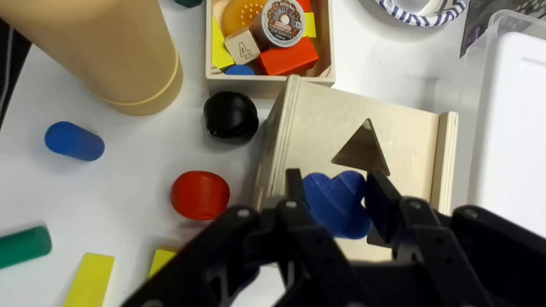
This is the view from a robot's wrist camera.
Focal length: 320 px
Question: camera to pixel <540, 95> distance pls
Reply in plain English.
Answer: Close to 11.7 inches.

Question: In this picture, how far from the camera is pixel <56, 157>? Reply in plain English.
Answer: Maybe 13.5 inches.

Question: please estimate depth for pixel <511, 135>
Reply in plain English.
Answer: About 11.4 inches from the camera.

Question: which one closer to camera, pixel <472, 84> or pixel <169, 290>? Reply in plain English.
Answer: Pixel <169, 290> is nearer.

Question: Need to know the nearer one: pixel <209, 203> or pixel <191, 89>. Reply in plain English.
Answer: It looks like pixel <209, 203> is nearer.

